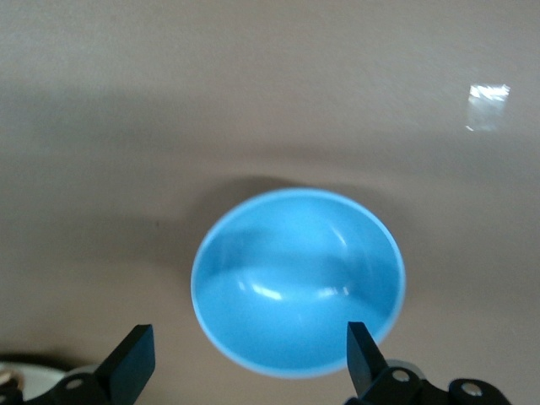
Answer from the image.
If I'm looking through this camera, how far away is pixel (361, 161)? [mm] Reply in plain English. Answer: The estimated depth of pixel (361, 161) from the camera is 237 mm.
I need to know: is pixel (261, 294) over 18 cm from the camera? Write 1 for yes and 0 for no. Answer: 1
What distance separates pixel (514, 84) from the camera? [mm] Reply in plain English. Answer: The distance from the camera to pixel (514, 84) is 223 mm.
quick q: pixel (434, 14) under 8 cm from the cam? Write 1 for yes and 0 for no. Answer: 0
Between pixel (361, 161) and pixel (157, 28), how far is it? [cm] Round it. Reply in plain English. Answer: Measured in 3D, the distance from pixel (157, 28) to pixel (361, 161) is 16 cm.
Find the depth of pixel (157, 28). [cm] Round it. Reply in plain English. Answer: Pixel (157, 28) sits 21 cm from the camera.
